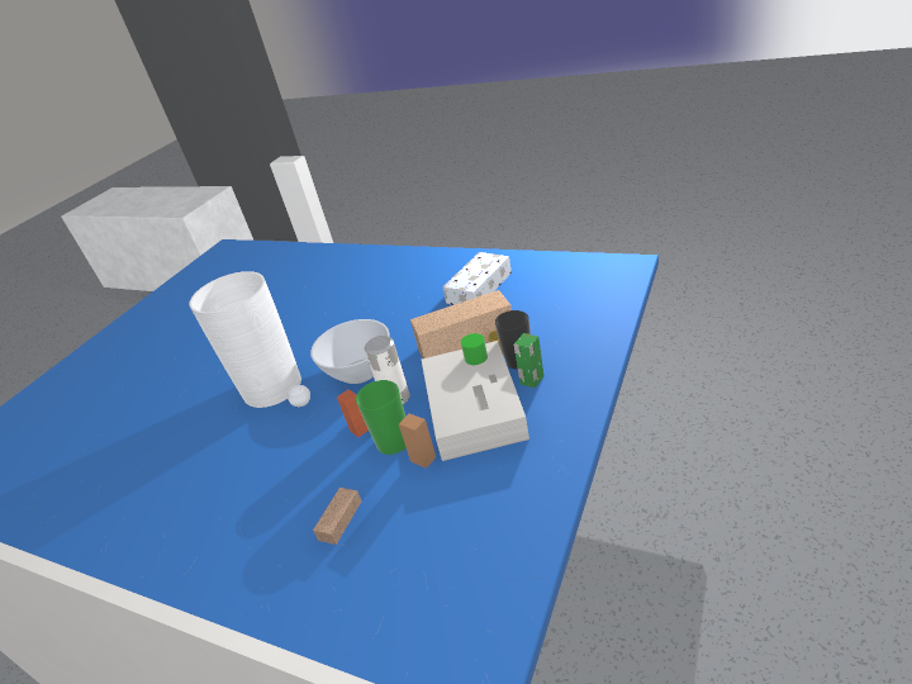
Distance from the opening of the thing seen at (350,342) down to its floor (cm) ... 7
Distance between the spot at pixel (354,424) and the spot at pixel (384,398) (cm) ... 8
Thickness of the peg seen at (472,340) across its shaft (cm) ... 4
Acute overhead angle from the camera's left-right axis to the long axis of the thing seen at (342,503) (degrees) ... 69
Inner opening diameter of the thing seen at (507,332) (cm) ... 6
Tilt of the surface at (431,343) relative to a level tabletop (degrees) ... 90
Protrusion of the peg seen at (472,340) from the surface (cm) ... 4
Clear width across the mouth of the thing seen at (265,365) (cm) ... 13
